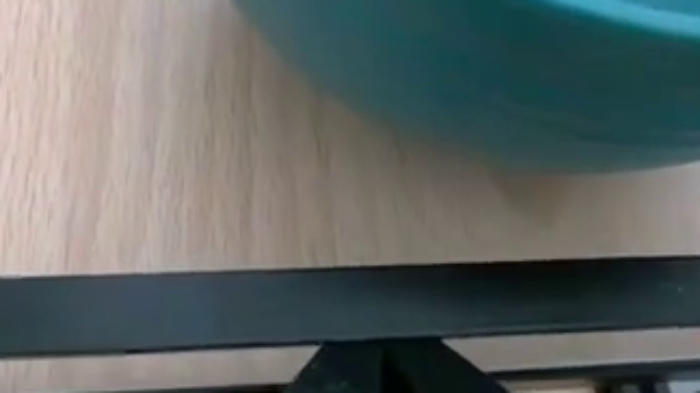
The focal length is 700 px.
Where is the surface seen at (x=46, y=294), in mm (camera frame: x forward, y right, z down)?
(87, -39, 13)

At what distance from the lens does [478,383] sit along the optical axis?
7.9cm

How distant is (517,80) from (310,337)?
0.04 meters

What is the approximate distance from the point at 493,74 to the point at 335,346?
0.04 meters

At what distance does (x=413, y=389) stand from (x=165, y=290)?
0.112 ft

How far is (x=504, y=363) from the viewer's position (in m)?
0.11

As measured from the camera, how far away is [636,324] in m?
0.10

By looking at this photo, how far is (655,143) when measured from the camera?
0.09 metres

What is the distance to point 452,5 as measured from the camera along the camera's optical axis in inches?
2.83

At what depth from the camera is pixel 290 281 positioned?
3.64 inches

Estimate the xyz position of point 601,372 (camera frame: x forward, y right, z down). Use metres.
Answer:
(0.120, 0.042, 0.030)

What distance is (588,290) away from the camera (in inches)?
3.89

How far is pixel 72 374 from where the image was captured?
0.11 meters

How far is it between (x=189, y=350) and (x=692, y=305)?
0.07 metres

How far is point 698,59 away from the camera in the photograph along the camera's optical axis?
71 mm

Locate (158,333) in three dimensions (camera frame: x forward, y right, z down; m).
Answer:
(0.087, -0.024, 0.017)
